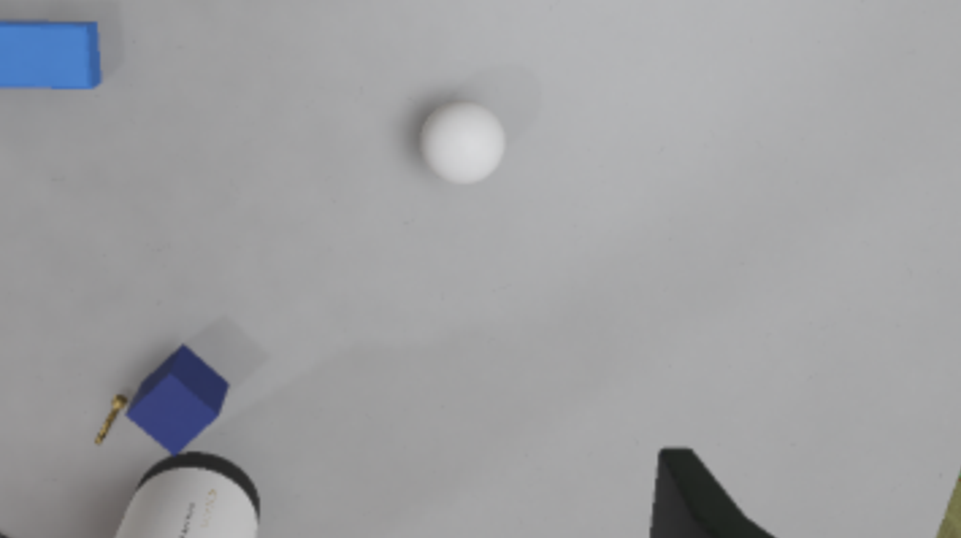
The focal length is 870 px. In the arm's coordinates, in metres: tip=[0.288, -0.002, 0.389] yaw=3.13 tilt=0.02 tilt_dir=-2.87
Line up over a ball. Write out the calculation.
Ball: at (461, 141)
Spot straight below the gripper: (357, 111)
Gap right in the image ≈ 0.046 m
Gap up in the image ≈ -0.005 m
Image right, in the arm's axes = (cos(yaw), sin(yaw)) = (cos(3.13), sin(3.13)) = (-1.000, 0.012)
Image up, in the arm's axes = (-sin(yaw), cos(yaw)) = (-0.012, -1.000)
Move = gap right × image right + gap up × image up = 0.046 × (-1.000, 0.012) + (-0.005) × (-0.012, -1.000) = (-0.046, 0.006) m
New position = tip + move = (0.288, -0.002) + (-0.046, 0.006) = (0.242, 0.004) m
Distance to move = √((-0.046)² + 0.006²) = 0.046 m
Lined up to begin with (within 0.02 m)? 0.046 ≥ 0.02, so no
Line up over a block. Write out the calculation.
Block: at (4, 52)
Spot straight below the gripper: (357, 111)
Gap right in the image ≈ -0.158 m
Gap up in the image ≈ 0.030 m
Image right, in the arm's axes = (cos(yaw), sin(yaw)) = (cos(3.13), sin(3.13)) = (-1.000, 0.012)
Image up, in the arm's axes = (-sin(yaw), cos(yaw)) = (-0.012, -1.000)
Move = gap right × image right + gap up × image up = -0.158 × (-1.000, 0.012) + 0.030 × (-0.012, -1.000) = (0.158, -0.032) m
New position = tip + move = (0.288, -0.002) + (0.158, -0.032) = (0.446, -0.034) m
Distance to move = √(0.158² + (-0.032)²) = 0.161 m
Lined up to begin with (within 0.02 m)? 0.161 ≥ 0.02, so no
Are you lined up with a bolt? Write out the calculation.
Bolt: at (117, 404)
Spot straight below the gripper: (357, 111)
Gap right in the image ≈ -0.126 m
Gap up in the image ≈ -0.154 m
Image right, in the arm's axes = (cos(yaw), sin(yaw)) = (cos(3.13), sin(3.13)) = (-1.000, 0.012)
Image up, in the arm's axes = (-sin(yaw), cos(yaw)) = (-0.012, -1.000)
Move = gap right × image right + gap up × image up = -0.126 × (-1.000, 0.012) + (-0.154) × (-0.012, -1.000) = (0.128, 0.152) m
New position = tip + move = (0.288, -0.002) + (0.128, 0.152) = (0.416, 0.150) m
Distance to move = √(0.128² + 0.152²) = 0.199 m
Lined up (within 0.02 m)? 0.199 ≥ 0.02, so no
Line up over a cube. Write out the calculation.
Cube: at (177, 401)
Spot straight below the gripper: (357, 111)
Gap right in the image ≈ -0.088 m
Gap up in the image ≈ -0.138 m
Image right, in the arm's axes = (cos(yaw), sin(yaw)) = (cos(3.13), sin(3.13)) = (-1.000, 0.012)
Image up, in the arm's axes = (-sin(yaw), cos(yaw)) = (-0.012, -1.000)
Move = gap right × image right + gap up × image up = -0.088 × (-1.000, 0.012) + (-0.138) × (-0.012, -1.000) = (0.090, 0.137) m
New position = tip + move = (0.288, -0.002) + (0.090, 0.137) = (0.378, 0.135) m
Distance to move = √(0.090² + 0.137²) = 0.164 m
Lined up to begin with (within 0.02 m)? 0.164 ≥ 0.02, so no
